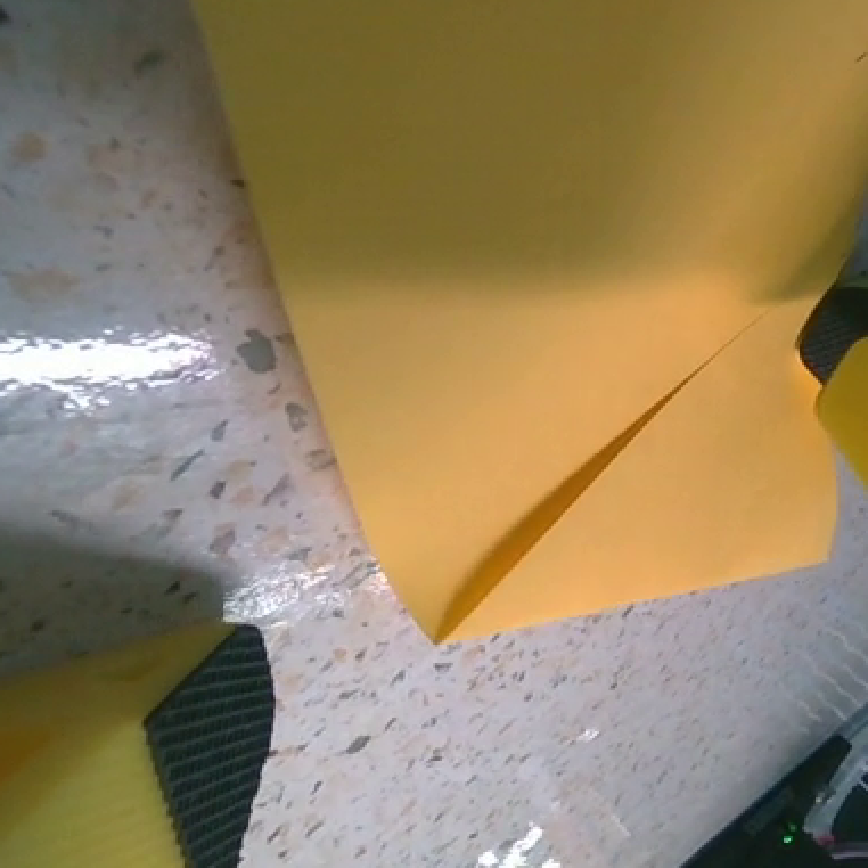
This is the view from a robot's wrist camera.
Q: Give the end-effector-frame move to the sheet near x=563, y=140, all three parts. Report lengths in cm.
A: 0.2 cm left, 5.1 cm up, 1.9 cm forward
